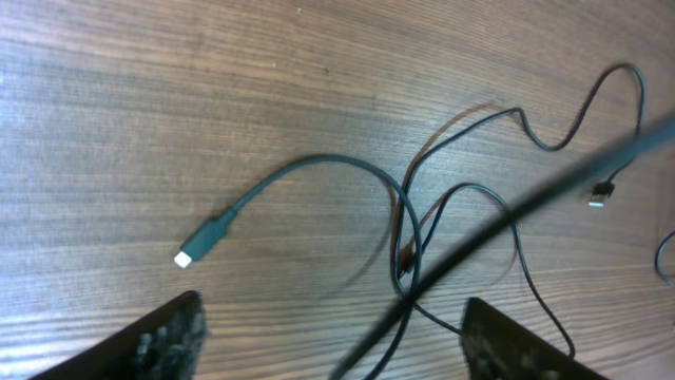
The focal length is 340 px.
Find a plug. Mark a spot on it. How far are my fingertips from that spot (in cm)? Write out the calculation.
Where the fingertips would meet: pixel (334, 312), depth: about 9.5 cm
Plug: pixel (603, 189), depth: about 33.5 cm
Forward = object depth - fingertip depth = 33.5 - 9.5 = 24.0 cm
Right of the fingertips: about 26.4 cm
Down from the fingertips: about -3.5 cm
Distance = sqrt(forward^2 + right^2 + down^2) = sqrt(24.0^2 + 26.4^2 + (-3.5)^2) = 35.8 cm
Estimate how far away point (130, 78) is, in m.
0.160
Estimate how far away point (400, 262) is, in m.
0.250
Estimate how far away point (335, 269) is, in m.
0.229
